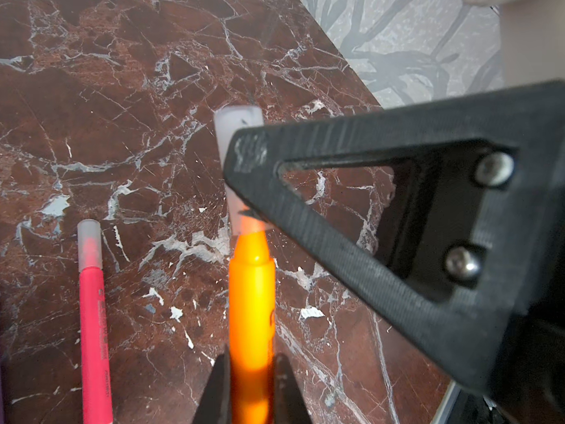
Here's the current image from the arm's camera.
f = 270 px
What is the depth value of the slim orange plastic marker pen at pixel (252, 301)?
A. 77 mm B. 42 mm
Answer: A. 77 mm
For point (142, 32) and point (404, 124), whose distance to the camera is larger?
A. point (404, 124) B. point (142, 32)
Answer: B. point (142, 32)
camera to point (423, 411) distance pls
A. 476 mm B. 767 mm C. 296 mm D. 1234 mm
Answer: C. 296 mm
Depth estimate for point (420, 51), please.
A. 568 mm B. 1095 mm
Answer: A. 568 mm
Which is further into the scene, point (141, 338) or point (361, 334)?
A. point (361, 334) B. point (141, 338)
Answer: A. point (361, 334)
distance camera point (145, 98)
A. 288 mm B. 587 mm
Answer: A. 288 mm
